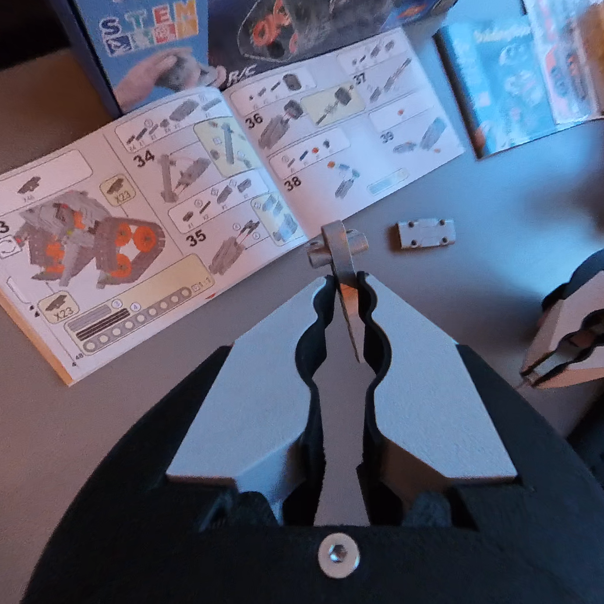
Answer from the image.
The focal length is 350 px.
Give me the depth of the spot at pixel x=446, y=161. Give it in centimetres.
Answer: 31.6 centimetres
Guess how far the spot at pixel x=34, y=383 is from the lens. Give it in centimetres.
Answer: 23.9 centimetres
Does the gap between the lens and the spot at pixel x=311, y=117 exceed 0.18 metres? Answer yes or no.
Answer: yes
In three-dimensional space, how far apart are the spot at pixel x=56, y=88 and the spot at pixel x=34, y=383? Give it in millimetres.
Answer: 187 millimetres
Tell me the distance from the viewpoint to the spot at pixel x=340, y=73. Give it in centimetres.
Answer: 29.7 centimetres
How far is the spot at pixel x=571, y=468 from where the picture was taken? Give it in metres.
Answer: 0.058 metres
